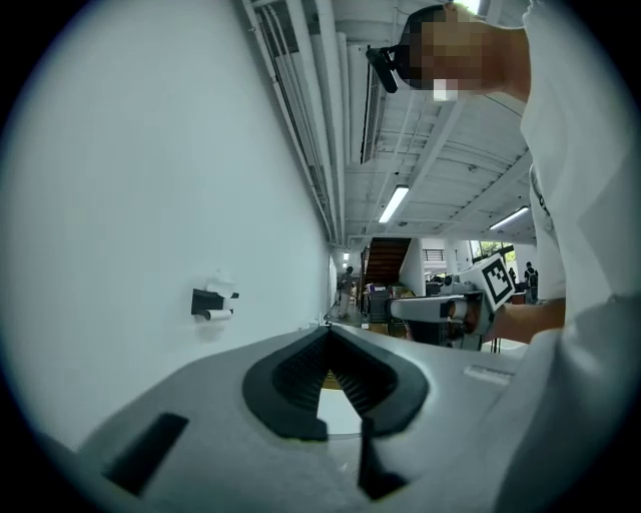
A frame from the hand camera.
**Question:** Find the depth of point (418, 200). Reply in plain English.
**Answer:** I'd say 2.73 m.

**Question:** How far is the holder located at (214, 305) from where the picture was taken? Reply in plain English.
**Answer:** Roughly 0.56 m.

